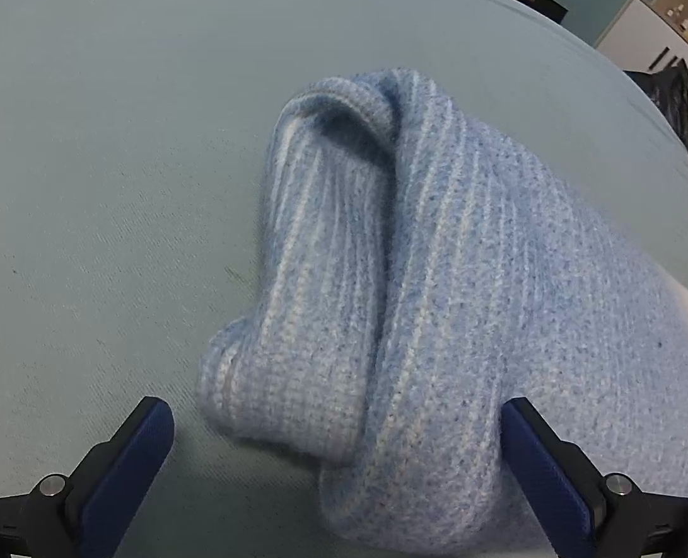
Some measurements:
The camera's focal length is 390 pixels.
| measured depth of the spot at (559, 4) (inches) | 43.6 |
| the spot at (196, 290) camera depth (inches) | 6.0 |
| camera proximity the spot at (58, 230) vs the spot at (234, 50) | spot at (58, 230) |
| foreground pick, the spot at (231, 286) vs the spot at (110, 77) | spot at (231, 286) |
| depth reading for the spot at (173, 33) (inches) | 8.9 |
| measured distance the spot at (110, 77) to the spot at (196, 290) (inches) | 6.6 |
